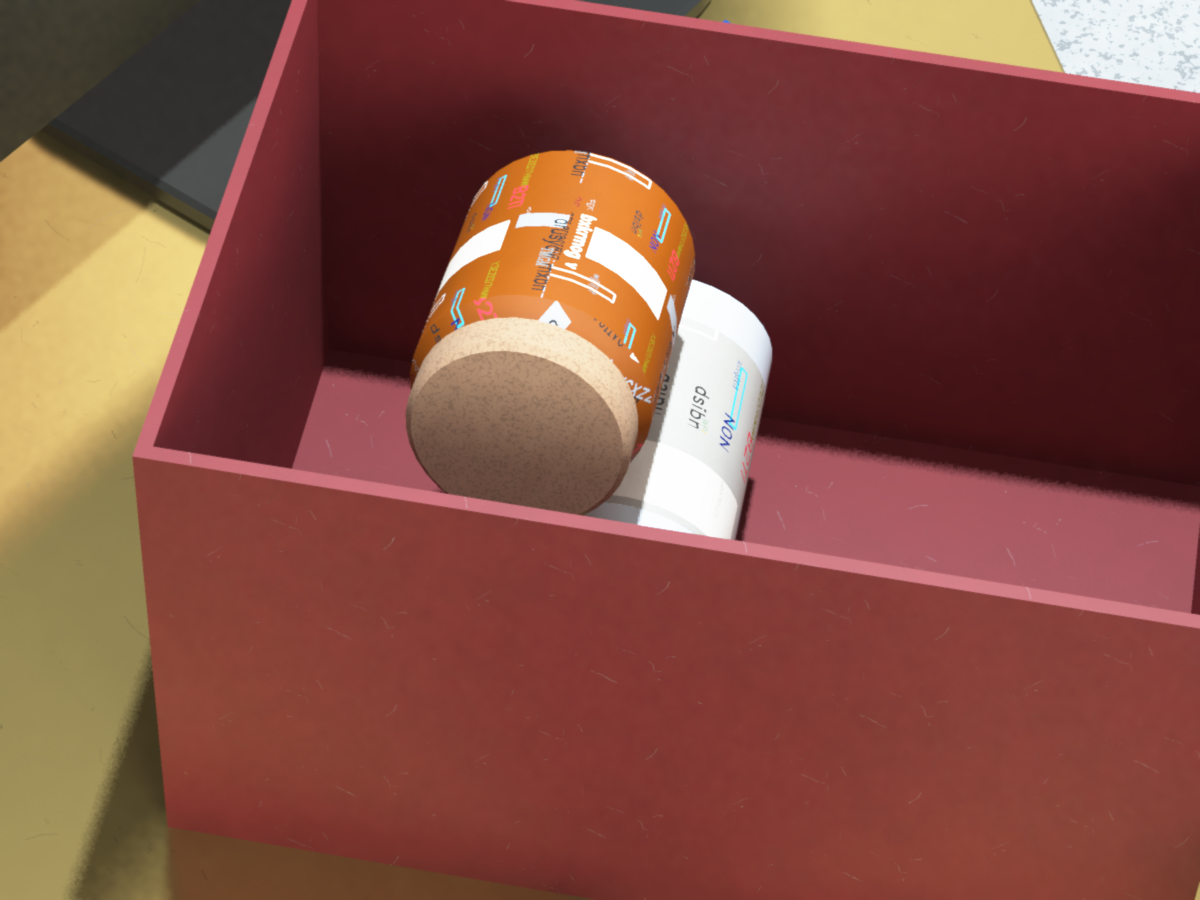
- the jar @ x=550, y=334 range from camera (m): 1.021
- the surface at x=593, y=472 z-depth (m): 1.037
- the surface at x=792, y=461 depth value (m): 1.208
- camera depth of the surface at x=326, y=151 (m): 1.163
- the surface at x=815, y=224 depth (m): 1.148
